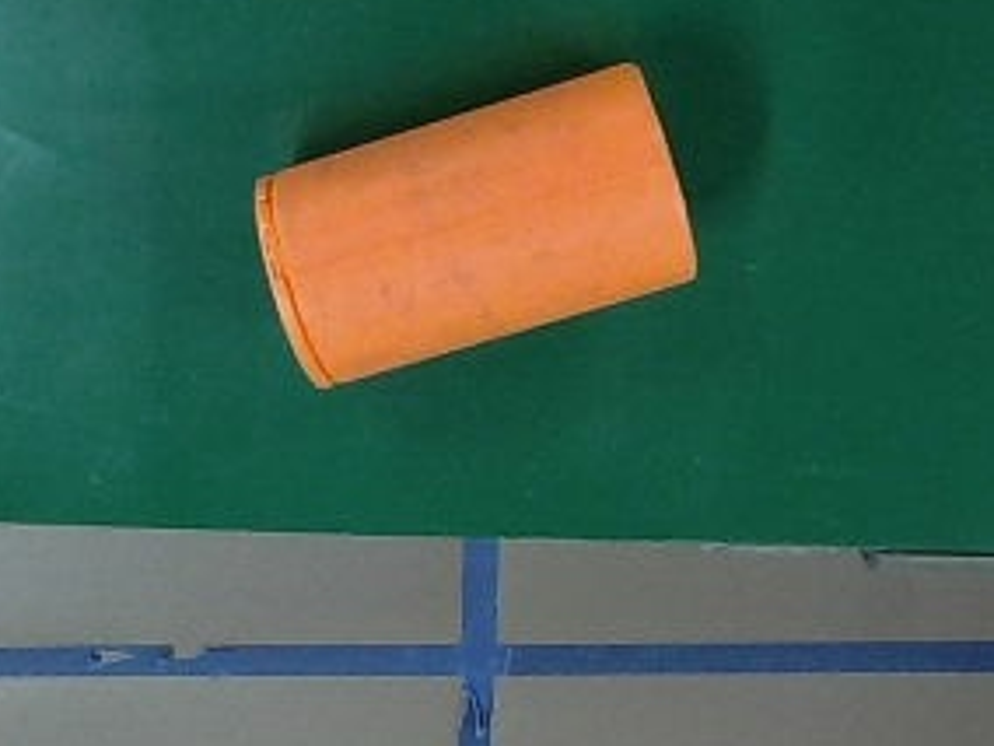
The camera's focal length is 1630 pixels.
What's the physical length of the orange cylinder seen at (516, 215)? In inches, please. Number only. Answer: 3.3
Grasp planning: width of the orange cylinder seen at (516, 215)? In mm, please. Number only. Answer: 45
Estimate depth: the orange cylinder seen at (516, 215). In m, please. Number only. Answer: 0.322
